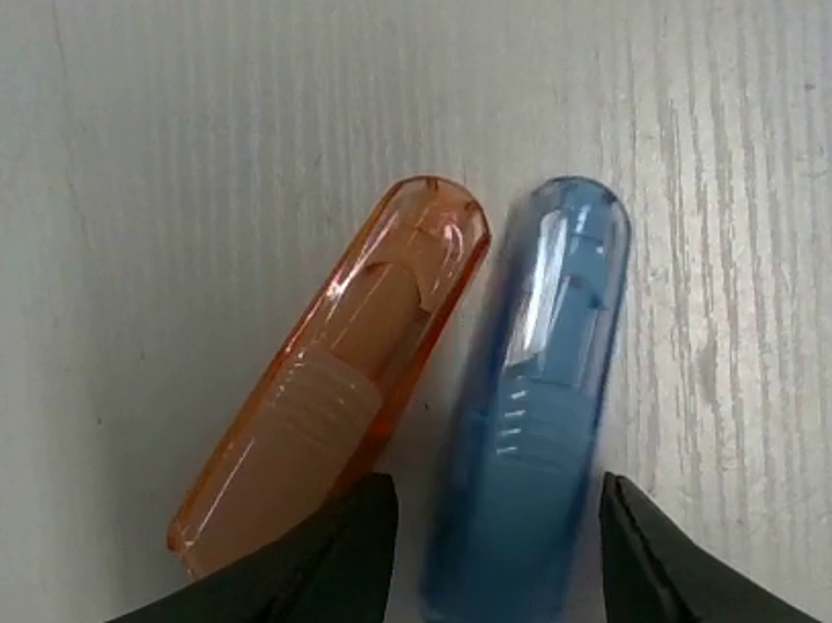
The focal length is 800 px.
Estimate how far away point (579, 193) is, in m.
0.146
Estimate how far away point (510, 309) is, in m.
0.144
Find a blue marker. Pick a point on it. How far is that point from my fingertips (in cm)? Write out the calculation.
Where the fingertips would meet: pixel (496, 493), depth ≈ 14.9 cm
Blue marker: pixel (499, 560), depth ≈ 14.3 cm
Forward = object depth - fingertip depth = 14.3 - 14.9 = -0.6 cm
Right of the fingertips ≈ 0.1 cm
Down from the fingertips ≈ 1.1 cm
Straight-line distance = sqrt(forward^2 + right^2 + down^2) = sqrt((-0.6)^2 + 0.1^2 + 1.1^2) = 1.3 cm
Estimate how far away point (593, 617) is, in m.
0.158
